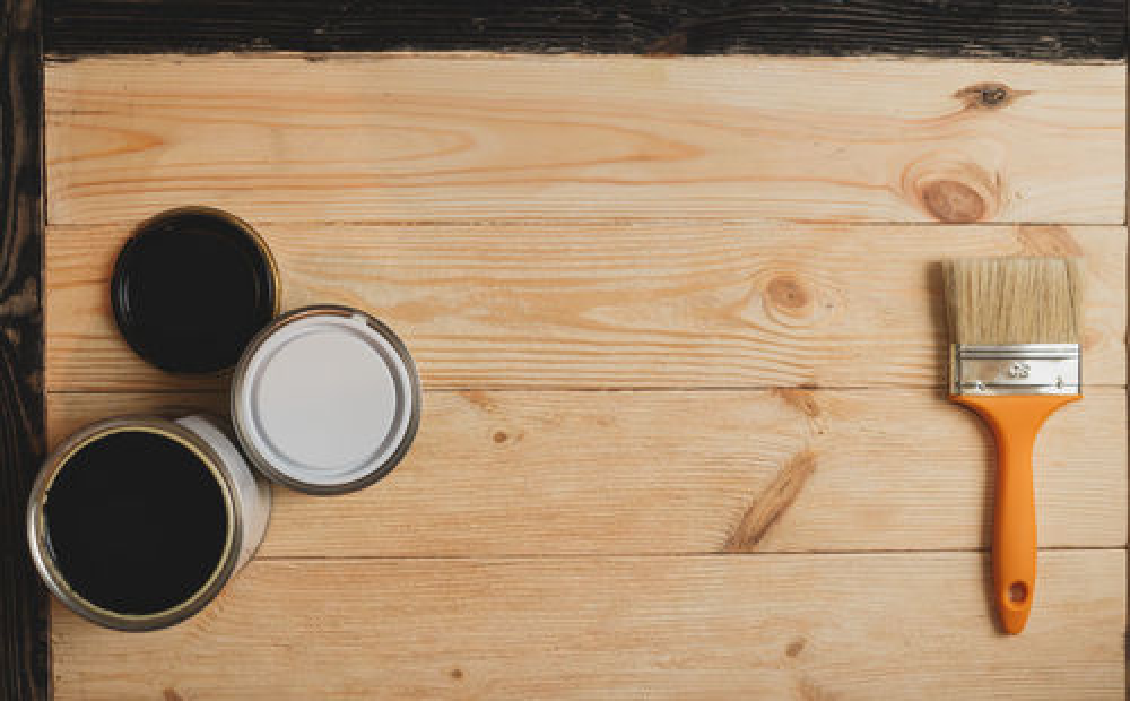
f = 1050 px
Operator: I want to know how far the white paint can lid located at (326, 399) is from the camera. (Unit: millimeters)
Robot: 525
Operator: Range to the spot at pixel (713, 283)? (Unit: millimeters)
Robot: 575
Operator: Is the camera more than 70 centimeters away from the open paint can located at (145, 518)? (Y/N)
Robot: N
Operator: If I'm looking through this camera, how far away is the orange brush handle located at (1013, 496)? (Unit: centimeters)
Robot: 56.8
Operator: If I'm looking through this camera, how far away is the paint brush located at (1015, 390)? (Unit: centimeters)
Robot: 56.4
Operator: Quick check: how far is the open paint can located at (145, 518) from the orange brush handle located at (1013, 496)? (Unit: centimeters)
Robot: 45.2
